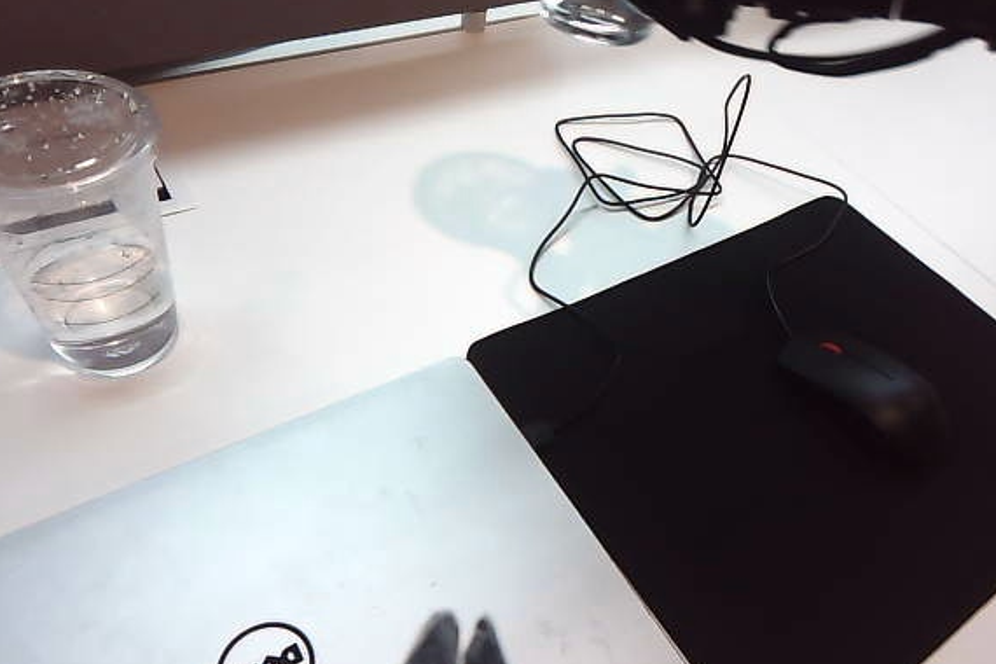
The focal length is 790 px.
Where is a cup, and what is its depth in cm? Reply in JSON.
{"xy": [62, 142], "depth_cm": 36.0}
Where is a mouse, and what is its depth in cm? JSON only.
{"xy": [893, 401], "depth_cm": 47.8}
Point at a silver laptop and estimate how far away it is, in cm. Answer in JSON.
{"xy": [236, 598], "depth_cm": 36.1}
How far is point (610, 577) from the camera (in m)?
0.40
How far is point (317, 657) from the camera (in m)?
0.35
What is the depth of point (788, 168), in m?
0.68
